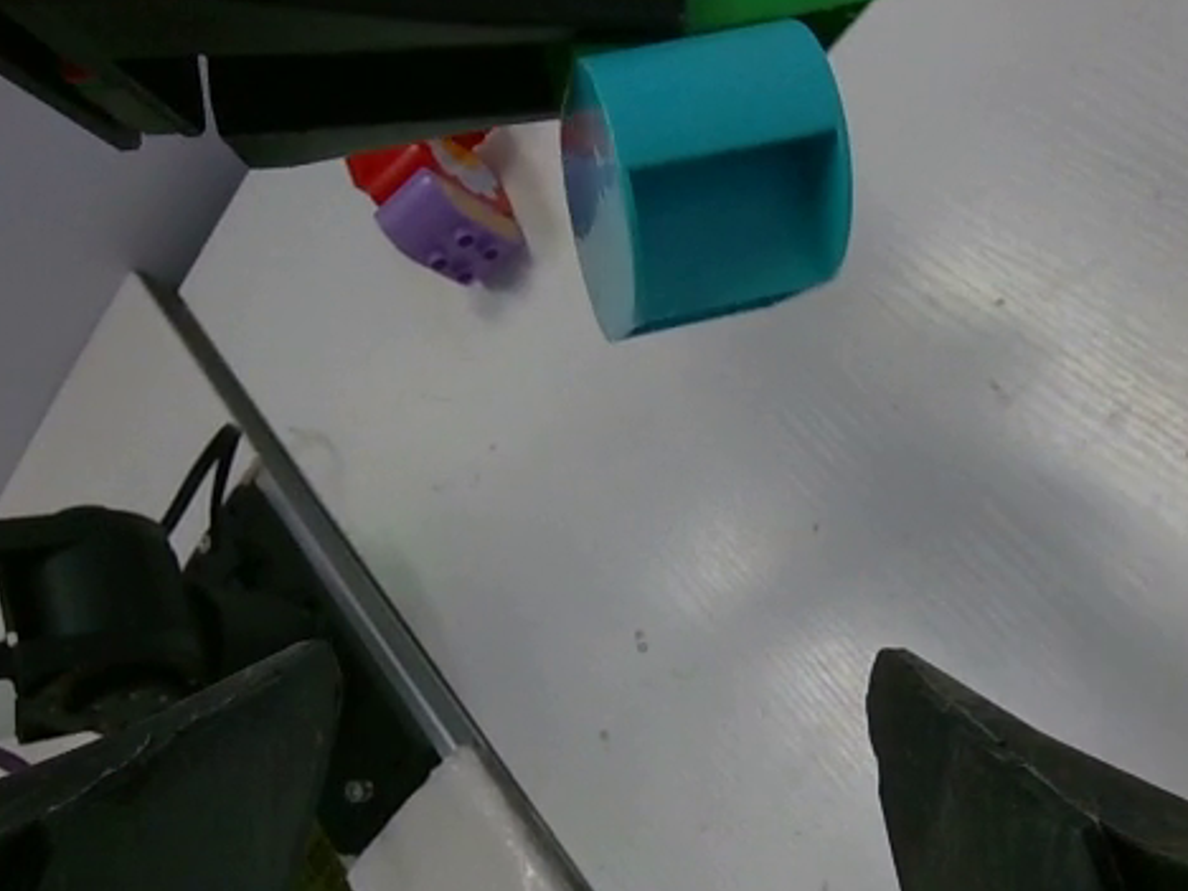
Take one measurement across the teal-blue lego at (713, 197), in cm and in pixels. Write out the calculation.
Real size: about 3.8 cm
Edges: (685, 39), (734, 312)
Size in the image = sqrt((734 - 685)^2 + (312 - 39)^2) = 277 px
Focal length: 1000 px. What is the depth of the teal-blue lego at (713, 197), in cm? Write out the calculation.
Depth = focal length * real size / size in the image = 1000 * 3.8 / 277 = 13.7 cm
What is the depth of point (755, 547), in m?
0.373
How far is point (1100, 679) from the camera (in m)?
0.304
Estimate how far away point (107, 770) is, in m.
0.093
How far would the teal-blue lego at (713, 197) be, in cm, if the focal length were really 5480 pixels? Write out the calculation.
Depth = focal length * real size / size in the image = 5480 * 3.8 / 277 = 75.2 cm
